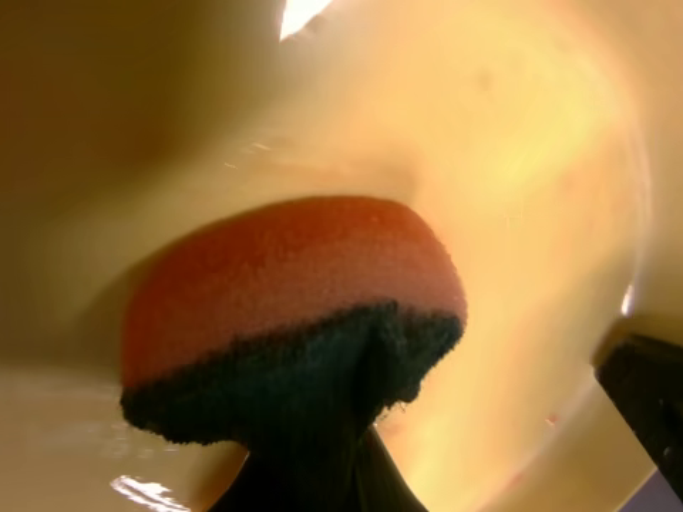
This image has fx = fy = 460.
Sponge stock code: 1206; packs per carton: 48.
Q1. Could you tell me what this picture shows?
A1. It is a close-up of an orange and dark green sponge held against a glossy cream-coloured dish, with a dark object at the right edge.

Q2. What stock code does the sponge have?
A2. The sponge's stock code is 1206.

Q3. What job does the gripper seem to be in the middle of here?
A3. It seems to be wiping or scrubbing a pale, shiny dish.

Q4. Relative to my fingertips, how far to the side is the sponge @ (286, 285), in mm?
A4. 4 mm left.

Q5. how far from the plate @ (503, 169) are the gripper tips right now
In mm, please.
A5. Approx. 62 mm.

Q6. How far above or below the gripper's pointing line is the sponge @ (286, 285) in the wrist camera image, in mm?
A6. 35 mm up.

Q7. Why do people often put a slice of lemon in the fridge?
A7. People do it to help freshen up unpleasant smells.

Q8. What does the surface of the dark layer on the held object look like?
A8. It looks rough and fibrous, with a ragged edge.

